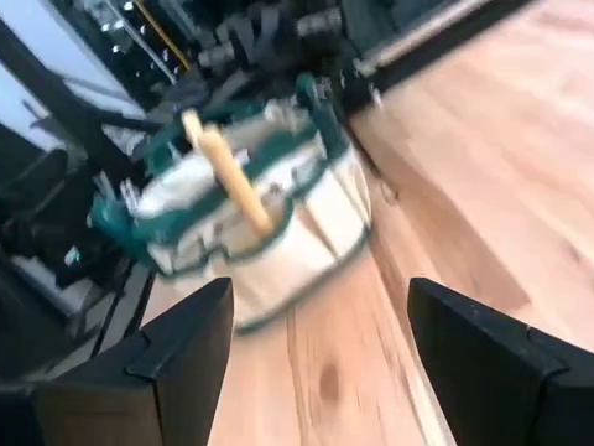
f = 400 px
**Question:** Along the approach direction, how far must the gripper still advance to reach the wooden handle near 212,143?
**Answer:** ~0.201 metres

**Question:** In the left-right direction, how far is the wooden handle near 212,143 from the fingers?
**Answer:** left 0.068 metres

